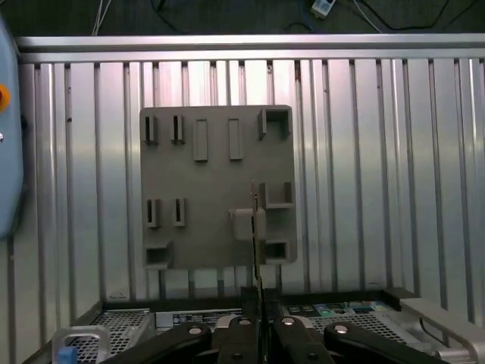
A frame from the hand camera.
Is the grey plastic tray at x=204, y=153 small enough across to fit a 90 mm opening? -> no
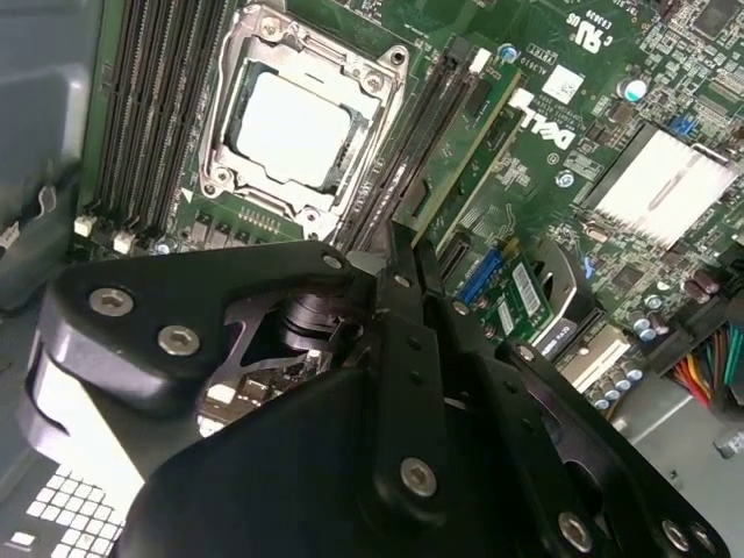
Is the processor socket at x=303, y=111 small enough across to fit a 30 mm opening? -> no
